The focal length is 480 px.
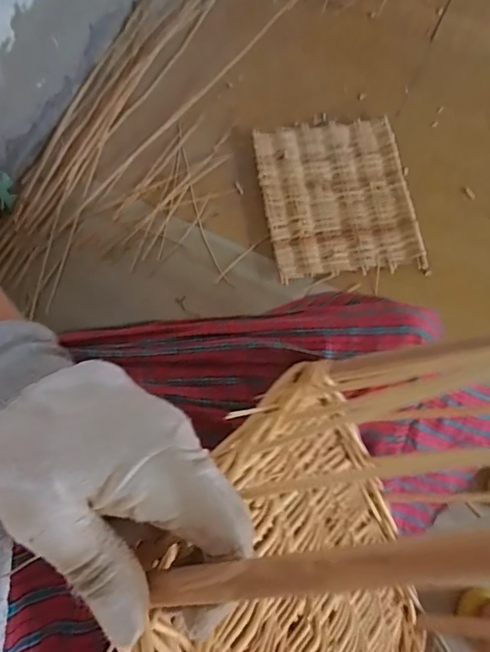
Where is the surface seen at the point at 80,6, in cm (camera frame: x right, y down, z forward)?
(-30.0, -58.4, 88.9)

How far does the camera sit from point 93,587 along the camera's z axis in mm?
195

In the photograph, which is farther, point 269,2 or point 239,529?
point 269,2

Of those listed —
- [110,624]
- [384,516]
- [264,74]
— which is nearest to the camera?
[110,624]

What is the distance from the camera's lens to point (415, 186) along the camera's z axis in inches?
36.39

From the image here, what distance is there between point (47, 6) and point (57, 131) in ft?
0.69

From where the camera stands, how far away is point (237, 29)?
1.01 metres

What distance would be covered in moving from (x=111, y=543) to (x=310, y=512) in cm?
23.0

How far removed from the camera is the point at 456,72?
979 millimetres

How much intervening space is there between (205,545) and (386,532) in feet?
1.14

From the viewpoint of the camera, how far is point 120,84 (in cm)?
99.3

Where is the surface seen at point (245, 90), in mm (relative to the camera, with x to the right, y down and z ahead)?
(2, -481, 986)

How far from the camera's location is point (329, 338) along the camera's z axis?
0.47 metres

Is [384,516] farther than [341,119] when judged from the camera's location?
No

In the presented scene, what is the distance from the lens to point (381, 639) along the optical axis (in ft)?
1.44

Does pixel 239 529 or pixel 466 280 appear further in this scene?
pixel 466 280

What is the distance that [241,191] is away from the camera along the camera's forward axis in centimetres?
92.8

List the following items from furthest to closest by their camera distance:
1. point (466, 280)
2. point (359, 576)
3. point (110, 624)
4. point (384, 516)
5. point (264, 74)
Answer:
point (264, 74)
point (466, 280)
point (384, 516)
point (110, 624)
point (359, 576)

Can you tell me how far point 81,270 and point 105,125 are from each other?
0.30m

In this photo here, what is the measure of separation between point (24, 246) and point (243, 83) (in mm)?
543

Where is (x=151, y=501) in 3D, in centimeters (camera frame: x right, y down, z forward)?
(-3.8, 7.1, 19.5)

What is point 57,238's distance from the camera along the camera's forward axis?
2.958 feet

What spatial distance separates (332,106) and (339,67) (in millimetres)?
90
